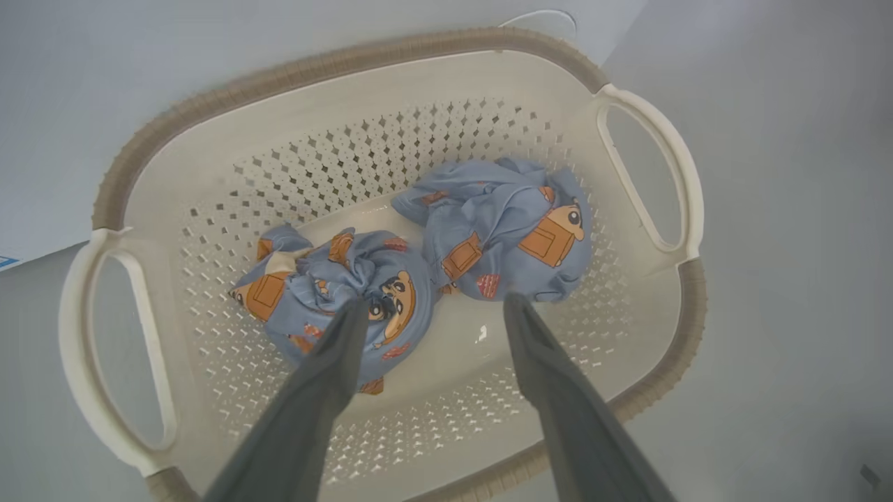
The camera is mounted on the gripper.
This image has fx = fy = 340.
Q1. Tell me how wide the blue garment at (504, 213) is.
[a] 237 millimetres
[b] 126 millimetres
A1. b

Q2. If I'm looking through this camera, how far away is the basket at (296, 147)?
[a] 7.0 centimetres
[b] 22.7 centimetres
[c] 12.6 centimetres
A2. b

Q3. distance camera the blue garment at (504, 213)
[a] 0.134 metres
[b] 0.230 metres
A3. b

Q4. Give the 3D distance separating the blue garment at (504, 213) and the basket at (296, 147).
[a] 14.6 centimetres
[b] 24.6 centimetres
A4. a

